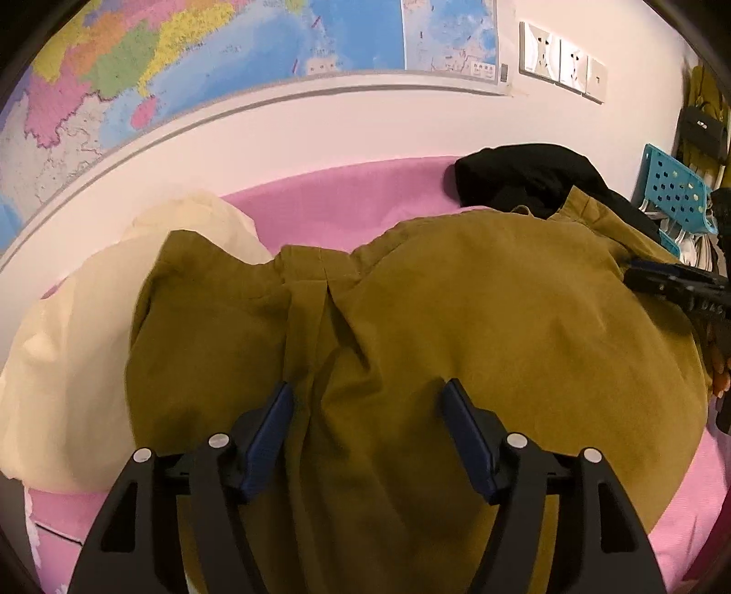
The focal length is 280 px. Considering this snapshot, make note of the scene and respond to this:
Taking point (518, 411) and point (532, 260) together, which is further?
point (532, 260)

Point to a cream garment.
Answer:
(69, 357)

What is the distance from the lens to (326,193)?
299mm

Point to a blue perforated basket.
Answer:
(676,192)

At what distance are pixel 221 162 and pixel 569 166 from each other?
0.412m

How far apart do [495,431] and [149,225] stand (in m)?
0.281

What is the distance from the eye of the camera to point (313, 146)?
266 mm

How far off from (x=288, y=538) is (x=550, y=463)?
97 mm

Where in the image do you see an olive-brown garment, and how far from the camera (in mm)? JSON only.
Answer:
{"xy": [457, 329], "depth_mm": 114}

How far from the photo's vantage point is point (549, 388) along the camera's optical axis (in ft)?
0.341

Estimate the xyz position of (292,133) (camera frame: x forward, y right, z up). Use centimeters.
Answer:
(24.7, -7.8, 19.2)

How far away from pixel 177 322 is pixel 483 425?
0.136 meters

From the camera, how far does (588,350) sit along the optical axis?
0.108 m

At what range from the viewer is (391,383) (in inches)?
4.21

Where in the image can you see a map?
(183, 60)

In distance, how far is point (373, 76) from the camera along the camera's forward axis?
0.221 m

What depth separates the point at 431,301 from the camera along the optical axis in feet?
0.392

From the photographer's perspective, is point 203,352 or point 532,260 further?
point 532,260

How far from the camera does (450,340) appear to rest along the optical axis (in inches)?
4.43

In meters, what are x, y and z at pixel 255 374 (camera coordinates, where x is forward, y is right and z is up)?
(0.111, -0.047, -0.025)

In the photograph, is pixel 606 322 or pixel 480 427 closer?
pixel 480 427
